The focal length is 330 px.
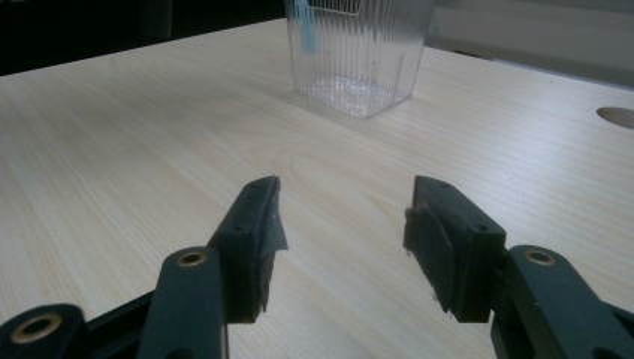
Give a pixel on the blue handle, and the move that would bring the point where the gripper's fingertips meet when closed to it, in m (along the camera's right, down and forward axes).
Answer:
[304, 26], offset (-0.020, -0.141, 0.173)

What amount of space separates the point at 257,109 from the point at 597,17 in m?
1.527

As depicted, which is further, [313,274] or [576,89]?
[576,89]

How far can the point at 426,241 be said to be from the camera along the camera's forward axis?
0.287ft

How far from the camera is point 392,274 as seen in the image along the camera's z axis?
162mm

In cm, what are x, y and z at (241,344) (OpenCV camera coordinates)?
(-3.1, 6.8, 13.3)

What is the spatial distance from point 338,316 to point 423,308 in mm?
39

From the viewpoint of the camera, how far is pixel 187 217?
191mm

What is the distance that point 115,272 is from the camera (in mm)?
160

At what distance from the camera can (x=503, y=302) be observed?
67 millimetres

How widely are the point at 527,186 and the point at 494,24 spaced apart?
154.4 cm

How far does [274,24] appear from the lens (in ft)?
1.867

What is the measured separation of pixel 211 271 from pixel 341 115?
25.0 cm

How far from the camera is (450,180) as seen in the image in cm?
22.4

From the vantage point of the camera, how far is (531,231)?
7.33 inches

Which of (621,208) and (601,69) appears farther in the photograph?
(601,69)

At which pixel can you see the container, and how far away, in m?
[359, 53], 0.260 m

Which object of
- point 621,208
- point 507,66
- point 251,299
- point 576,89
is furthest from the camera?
point 507,66

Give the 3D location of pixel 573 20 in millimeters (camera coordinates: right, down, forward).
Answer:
(1001, -620, 1258)
